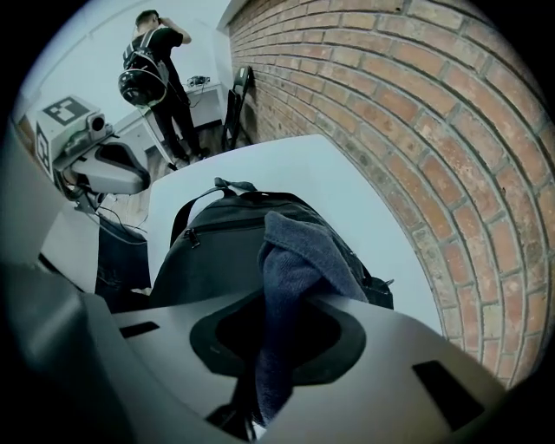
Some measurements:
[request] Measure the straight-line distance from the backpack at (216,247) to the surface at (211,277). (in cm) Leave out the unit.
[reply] 4
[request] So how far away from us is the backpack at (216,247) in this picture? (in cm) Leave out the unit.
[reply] 16
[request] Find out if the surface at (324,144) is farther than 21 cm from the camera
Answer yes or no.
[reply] Yes.
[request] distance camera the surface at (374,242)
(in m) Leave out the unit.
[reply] 0.26
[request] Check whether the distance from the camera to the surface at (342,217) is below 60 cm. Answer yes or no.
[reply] Yes.
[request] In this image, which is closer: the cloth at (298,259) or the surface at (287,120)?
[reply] cloth at (298,259)
